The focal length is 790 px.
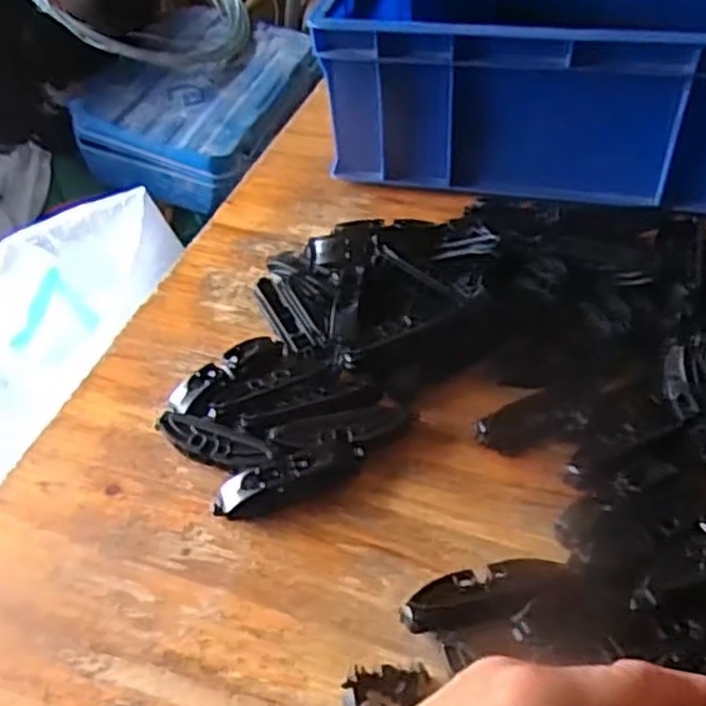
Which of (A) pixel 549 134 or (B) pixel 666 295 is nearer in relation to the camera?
(B) pixel 666 295

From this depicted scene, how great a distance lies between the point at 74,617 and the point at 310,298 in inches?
9.22

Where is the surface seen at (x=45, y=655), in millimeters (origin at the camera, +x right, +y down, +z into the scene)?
(-145, 143, 363)

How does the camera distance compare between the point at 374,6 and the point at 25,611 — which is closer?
the point at 25,611

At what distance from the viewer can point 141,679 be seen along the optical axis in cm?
35.2

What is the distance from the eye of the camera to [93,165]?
1.324m

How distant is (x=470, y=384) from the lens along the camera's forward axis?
0.459 meters

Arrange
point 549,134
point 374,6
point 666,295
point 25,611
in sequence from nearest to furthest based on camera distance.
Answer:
point 25,611 → point 666,295 → point 549,134 → point 374,6

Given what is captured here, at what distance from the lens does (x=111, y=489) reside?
0.426 metres

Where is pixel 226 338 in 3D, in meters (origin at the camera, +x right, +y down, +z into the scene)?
(-0.082, -0.010, 0.511)

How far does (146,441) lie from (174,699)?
6.01 inches

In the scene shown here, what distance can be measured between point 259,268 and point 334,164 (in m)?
0.122

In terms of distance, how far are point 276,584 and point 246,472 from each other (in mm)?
61

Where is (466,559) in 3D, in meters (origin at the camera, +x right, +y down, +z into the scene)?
(0.055, 0.101, 0.387)

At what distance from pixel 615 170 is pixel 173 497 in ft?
1.203

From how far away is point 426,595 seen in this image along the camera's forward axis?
356 millimetres

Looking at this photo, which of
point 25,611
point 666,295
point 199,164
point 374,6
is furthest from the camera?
point 199,164

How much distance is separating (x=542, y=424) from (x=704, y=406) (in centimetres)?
7.8

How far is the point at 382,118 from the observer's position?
0.567 metres

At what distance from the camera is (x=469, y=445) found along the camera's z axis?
0.435 metres

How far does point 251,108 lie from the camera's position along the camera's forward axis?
1.346 meters

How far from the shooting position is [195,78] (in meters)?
1.397

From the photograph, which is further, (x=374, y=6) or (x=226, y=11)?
(x=226, y=11)
